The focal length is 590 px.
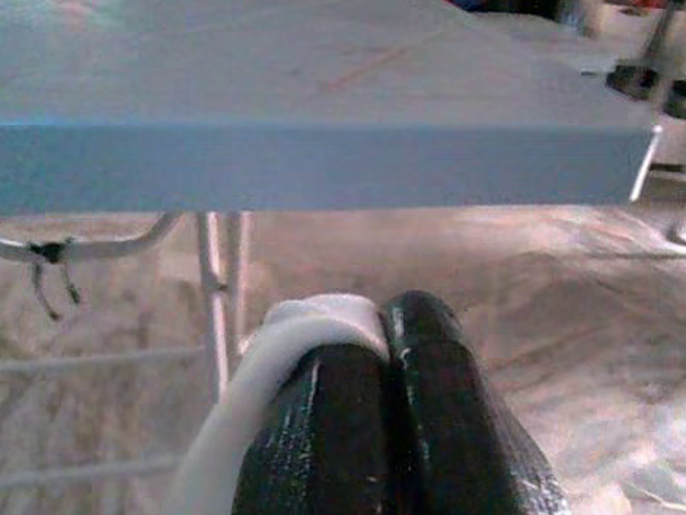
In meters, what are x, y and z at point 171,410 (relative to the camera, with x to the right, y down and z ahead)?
(-0.298, 0.266, 1.000)

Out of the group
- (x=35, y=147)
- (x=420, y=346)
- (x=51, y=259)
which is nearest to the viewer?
(x=420, y=346)

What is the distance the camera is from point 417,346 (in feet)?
0.26

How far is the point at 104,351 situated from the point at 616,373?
1.02 metres

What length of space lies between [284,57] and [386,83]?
0.178 feet

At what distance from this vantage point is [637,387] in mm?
1174

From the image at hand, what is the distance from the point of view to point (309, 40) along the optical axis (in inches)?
12.76

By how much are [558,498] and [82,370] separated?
112.9 cm

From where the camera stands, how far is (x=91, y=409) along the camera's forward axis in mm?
988

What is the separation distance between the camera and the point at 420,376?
0.07 m

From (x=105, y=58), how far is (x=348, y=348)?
23.0 cm

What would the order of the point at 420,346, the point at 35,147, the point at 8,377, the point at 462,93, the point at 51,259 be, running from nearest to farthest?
1. the point at 420,346
2. the point at 35,147
3. the point at 462,93
4. the point at 51,259
5. the point at 8,377

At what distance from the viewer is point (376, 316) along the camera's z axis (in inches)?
3.53

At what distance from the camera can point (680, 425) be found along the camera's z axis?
3.615 ft

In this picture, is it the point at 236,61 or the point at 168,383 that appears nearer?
the point at 236,61

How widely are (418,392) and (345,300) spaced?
2.6cm

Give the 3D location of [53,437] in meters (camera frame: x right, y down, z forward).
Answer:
(-0.473, 0.293, 0.933)

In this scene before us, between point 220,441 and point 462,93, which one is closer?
point 220,441

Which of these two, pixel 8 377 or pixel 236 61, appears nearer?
pixel 236 61

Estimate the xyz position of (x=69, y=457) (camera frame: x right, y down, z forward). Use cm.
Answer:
(-43.4, 31.8, 90.6)

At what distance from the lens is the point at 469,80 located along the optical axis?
294mm

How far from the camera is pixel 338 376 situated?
0.07m

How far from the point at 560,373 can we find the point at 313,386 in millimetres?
1218
